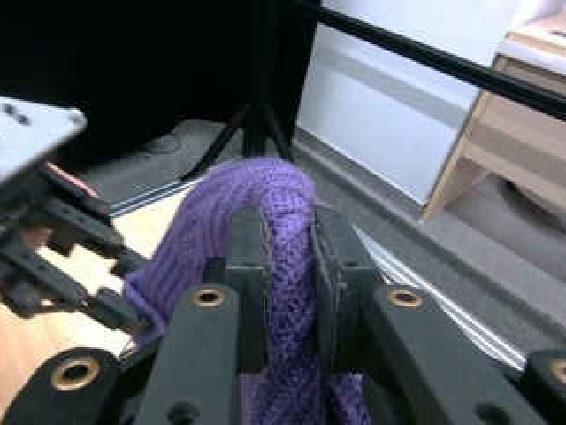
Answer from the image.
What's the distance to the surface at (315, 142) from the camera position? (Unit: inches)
72.9 inches
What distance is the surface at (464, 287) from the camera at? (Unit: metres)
1.383 metres
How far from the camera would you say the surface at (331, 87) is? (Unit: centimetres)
166.5 centimetres
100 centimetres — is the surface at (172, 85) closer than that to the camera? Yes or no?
no
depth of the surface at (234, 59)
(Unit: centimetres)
177.5 centimetres
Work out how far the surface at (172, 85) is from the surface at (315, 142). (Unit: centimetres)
70.4 centimetres
